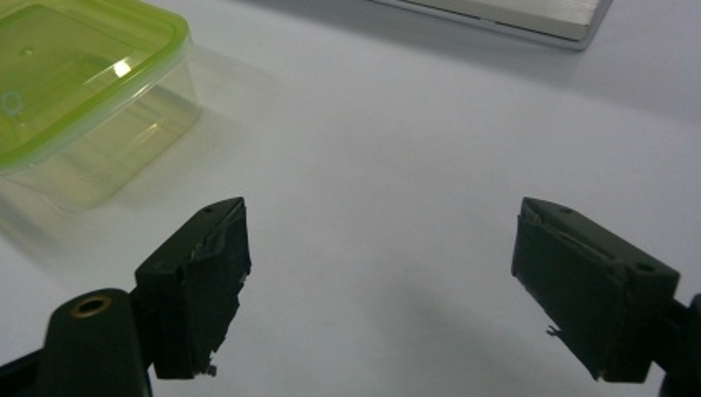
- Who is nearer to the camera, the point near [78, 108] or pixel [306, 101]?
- Should be the point near [78, 108].
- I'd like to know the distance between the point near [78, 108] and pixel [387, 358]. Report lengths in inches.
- They're about 6.1 inches apart.
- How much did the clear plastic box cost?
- Can't tell from the photo.
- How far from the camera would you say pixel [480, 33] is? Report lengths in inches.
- I'd estimate 8.8 inches.
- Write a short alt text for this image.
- An open robot gripper above a pale surface, with a green-lidded plastic box nearby.
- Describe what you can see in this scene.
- Two dark gripper fingers with ragged edges reach in from the bottom corners over a pale, mostly empty surface. A clear plastic box with a green lid is at the upper left. Part of a whitish object with a grey edge shows at the top right.
